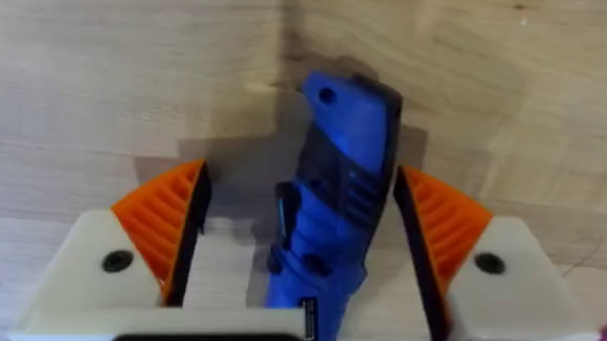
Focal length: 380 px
the spot at (496, 151) or the blue screwdriver located at (332, 201) nearer to camera
Answer: blue screwdriver located at (332, 201)
Identify the one closer to the camera: the spot at (311, 314) or the spot at (326, 225).
Answer: spot at (326, 225)
Tell me if the spot at (324, 183) is nearer to the camera than 31 cm. Reply YES or NO.
Answer: YES.
